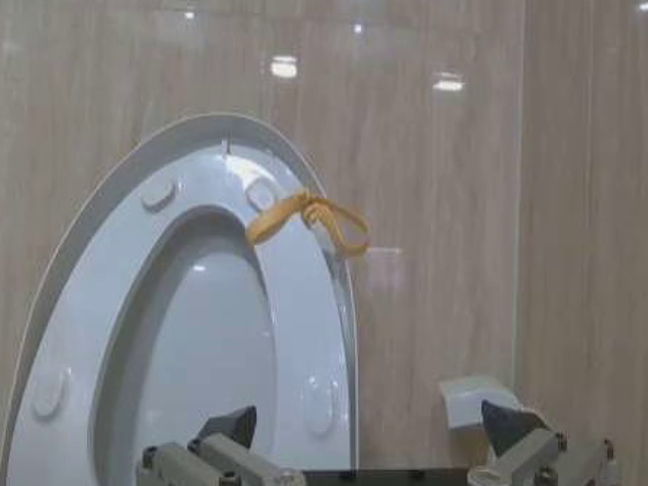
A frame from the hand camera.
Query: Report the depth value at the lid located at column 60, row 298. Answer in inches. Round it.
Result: 23 inches.
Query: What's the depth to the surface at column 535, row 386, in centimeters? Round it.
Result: Maybe 72 centimeters.
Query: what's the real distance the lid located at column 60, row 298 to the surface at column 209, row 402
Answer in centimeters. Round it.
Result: 20 centimeters or so.
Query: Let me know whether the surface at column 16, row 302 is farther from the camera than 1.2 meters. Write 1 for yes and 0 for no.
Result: 0
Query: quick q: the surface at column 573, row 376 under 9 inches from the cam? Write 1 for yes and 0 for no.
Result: 0
